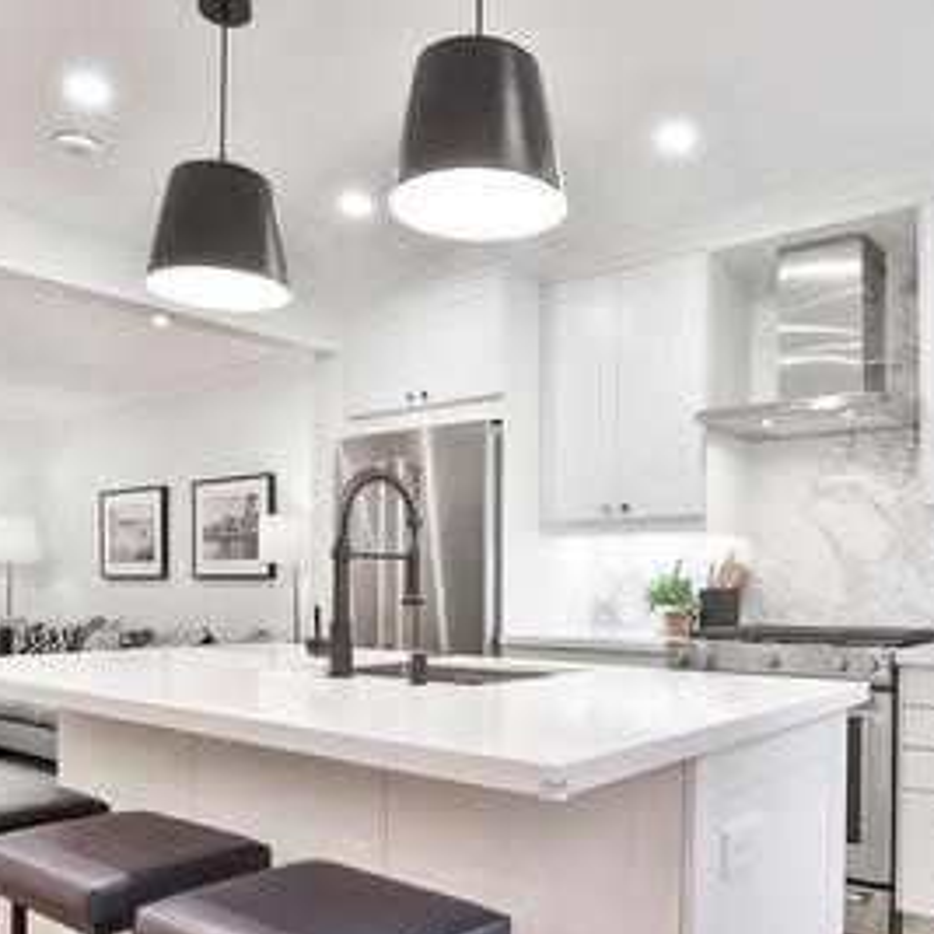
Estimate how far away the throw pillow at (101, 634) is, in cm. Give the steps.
Edge pixels: (81, 634), (129, 634)
True span: about 30.7 cm
Span in pixels = 129 - 81 = 48 px
Focal length: about 930 px
Distance from the camera = focal length * true span / span in pixels = 930 * 30.7 / 48 = 594.8 cm
